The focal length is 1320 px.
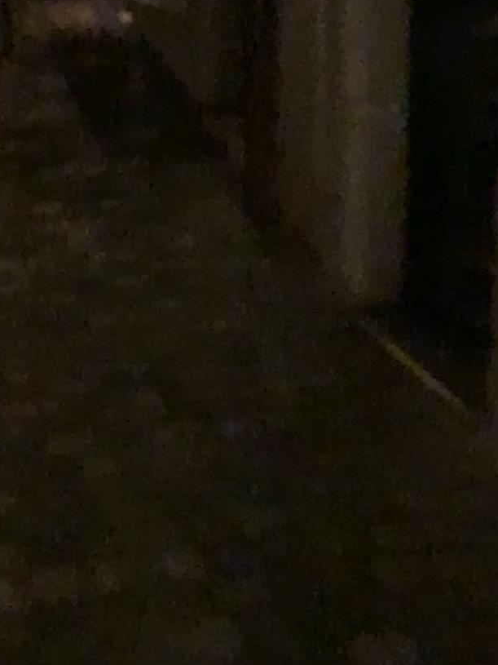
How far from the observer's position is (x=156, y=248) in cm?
405

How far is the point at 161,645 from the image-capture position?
217 cm

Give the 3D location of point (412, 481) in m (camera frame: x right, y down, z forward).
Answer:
(0.33, 0.30, 2.66)

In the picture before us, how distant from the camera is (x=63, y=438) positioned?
287 cm

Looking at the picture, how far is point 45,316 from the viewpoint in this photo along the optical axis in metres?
3.54

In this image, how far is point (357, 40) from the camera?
344 cm

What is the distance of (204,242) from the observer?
4.12 meters

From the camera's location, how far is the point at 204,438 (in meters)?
2.87

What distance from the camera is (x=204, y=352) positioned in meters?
3.31

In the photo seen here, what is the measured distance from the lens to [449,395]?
2998mm
